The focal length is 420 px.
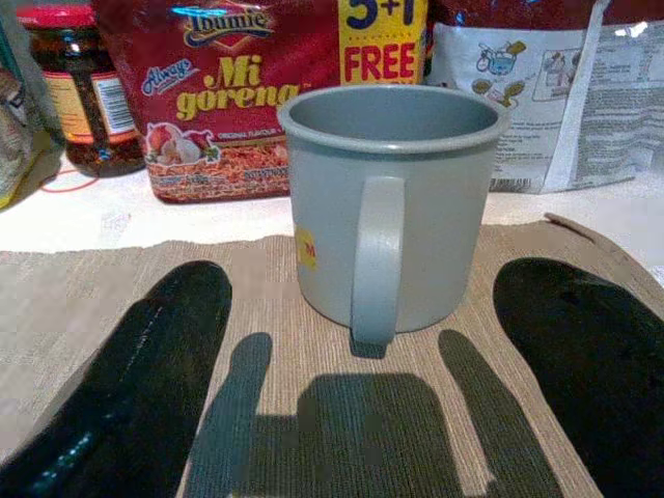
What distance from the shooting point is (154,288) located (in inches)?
3.19

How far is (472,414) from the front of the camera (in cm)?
13.4

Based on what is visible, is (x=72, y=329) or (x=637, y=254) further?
(x=637, y=254)

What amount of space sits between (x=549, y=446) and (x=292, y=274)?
0.12 metres

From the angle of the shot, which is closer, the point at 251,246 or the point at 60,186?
the point at 251,246

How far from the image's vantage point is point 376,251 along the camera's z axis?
113mm

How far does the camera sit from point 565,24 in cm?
21.3

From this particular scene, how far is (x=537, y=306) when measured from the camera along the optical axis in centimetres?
8.5

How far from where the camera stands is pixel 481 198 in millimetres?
150

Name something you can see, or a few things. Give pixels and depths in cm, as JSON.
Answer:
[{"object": "grey mug", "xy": [393, 213], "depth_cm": 11.7}]

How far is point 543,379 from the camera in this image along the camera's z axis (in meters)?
0.09

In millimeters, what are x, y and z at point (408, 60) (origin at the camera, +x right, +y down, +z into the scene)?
(43, -103, 234)

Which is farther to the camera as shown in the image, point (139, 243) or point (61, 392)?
point (139, 243)

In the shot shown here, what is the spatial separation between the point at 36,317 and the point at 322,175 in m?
0.14

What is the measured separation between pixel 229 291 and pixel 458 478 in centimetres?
8.3

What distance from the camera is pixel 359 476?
0.389 ft

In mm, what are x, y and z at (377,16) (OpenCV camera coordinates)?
(24, -121, 221)
